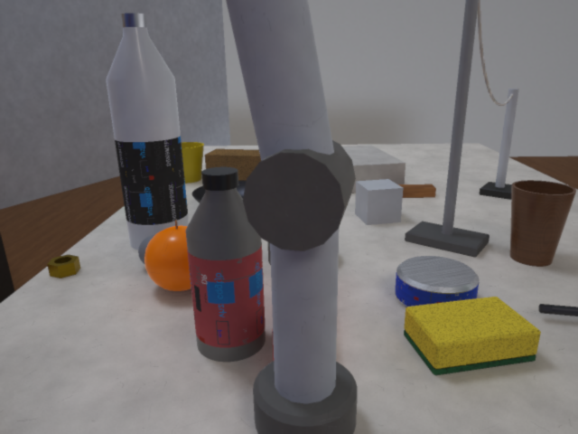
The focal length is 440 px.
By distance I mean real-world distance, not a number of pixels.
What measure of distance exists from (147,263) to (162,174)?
0.153 m

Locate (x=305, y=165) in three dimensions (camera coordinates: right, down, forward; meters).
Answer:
(0.009, -0.027, 0.232)

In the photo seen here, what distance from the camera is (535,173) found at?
101.9 cm

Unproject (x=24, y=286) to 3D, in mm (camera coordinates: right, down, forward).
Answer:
(-319, 83, 535)

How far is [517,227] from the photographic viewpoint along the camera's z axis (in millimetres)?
561

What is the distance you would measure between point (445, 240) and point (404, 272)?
0.167 metres

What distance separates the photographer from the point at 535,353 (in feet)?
1.254

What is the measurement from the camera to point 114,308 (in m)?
0.482

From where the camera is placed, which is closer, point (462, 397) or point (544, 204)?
point (462, 397)

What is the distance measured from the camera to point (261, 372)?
0.325 metres

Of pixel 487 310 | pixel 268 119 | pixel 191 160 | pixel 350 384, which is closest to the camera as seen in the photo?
pixel 268 119

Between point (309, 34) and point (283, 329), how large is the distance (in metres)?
0.175

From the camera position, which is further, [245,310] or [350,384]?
[245,310]

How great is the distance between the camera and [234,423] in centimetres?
32.5

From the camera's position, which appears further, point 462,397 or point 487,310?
point 487,310

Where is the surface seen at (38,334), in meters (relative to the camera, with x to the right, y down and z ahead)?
(-0.248, 0.116, 0.439)

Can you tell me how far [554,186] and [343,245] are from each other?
0.283 m

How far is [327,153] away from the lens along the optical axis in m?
0.249

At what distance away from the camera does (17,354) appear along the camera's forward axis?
40.7cm

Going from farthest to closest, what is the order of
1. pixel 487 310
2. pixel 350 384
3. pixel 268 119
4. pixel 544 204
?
pixel 544 204
pixel 487 310
pixel 350 384
pixel 268 119

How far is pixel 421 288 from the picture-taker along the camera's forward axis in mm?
448

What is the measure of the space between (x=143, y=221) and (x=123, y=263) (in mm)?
63

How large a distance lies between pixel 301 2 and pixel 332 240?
131mm
